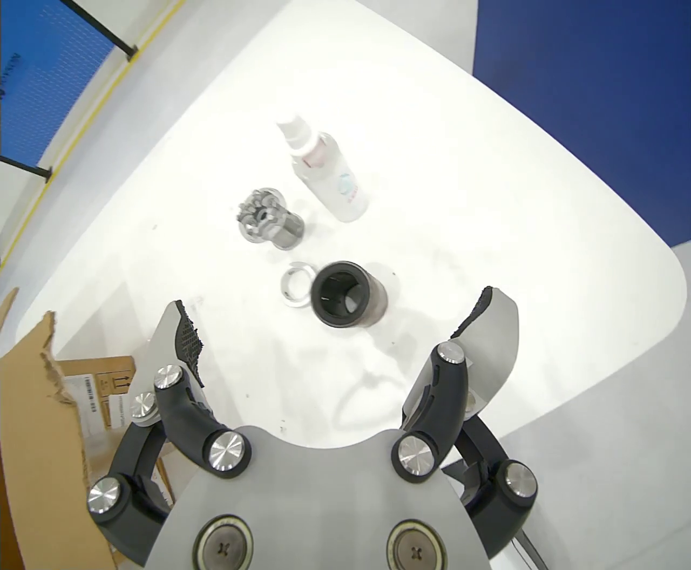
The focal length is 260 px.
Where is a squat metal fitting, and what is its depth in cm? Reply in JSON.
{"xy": [269, 217], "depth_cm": 24.4}
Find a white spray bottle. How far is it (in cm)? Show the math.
Position in the image: (326, 172)
Opposite edges: (300, 179), (343, 155)
Size in pixels = sqrt((343 - 300)^2 + (179 - 155)^2) = 49 px
Real size ≈ 3.8 cm
Depth = focal length * real size / size in pixels = 260 * 3.8 / 49 = 20.2 cm
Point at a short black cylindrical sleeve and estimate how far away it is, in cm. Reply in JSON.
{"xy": [349, 297], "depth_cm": 25.8}
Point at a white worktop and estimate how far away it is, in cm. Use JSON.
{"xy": [486, 189], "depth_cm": 22.8}
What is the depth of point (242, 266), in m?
0.33
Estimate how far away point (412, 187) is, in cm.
25.6
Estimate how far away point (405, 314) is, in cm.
23.9
